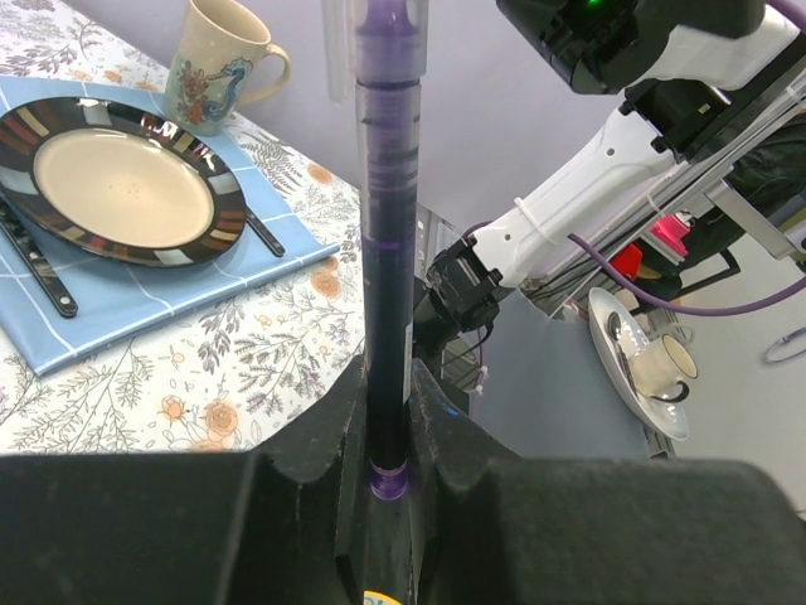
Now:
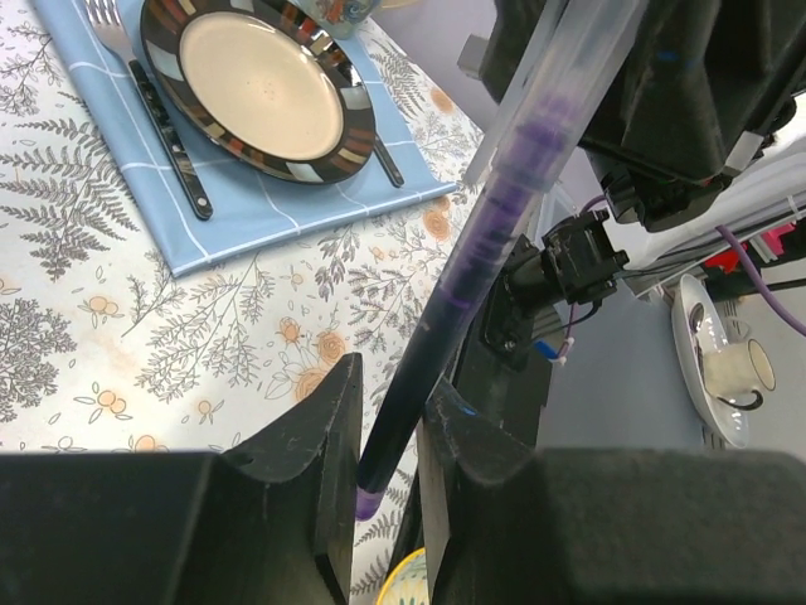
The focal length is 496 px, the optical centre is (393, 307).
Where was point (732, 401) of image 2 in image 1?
[664, 397]
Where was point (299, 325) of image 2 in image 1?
[183, 402]
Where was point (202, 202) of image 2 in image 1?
[65, 300]
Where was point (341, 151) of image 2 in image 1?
[213, 233]
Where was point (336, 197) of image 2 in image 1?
[214, 275]
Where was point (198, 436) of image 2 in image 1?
hidden
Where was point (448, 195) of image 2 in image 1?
[335, 256]
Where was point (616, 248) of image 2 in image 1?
[489, 268]
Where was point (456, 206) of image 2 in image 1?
[345, 264]
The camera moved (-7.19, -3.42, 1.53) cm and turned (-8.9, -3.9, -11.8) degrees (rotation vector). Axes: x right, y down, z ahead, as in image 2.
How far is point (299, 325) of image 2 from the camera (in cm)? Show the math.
Match in image 1: (183, 402)
Lens distortion: small
With the camera's turn undone = (183, 402) rotated by (8.9, 3.9, 11.8) degrees = (217, 283)
Disparity in x = 217 − 299 = -82 px
Pixels from centre = 217 − 393 = -176 px
Depth = (focal length × move right − pixels from centre × move ahead) / disparity = (496 × (-7.19) − (-176) × 1.53) / (-82) = (-3566.24 − (-269.28)) / (-82) = -3296.96 / (-82) = 40.2 cm
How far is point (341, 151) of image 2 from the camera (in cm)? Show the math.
Match in image 1: (213, 233)
Lens distortion: small
With the camera's turn undone = (213, 233) rotated by (8.9, 3.9, 11.8) degrees = (271, 122)
Disparity in x = 271 − 341 = -70 px
Pixels from centre = 271 − 393 = -122 px
Depth = (focal length × move right − pixels from centre × move ahead) / disparity = (496 × (-7.19) − (-122) × 1.53) / (-70) = (-3566.24 − (-186.66)) / (-70) = -3379.58 / (-70) = 48.3 cm
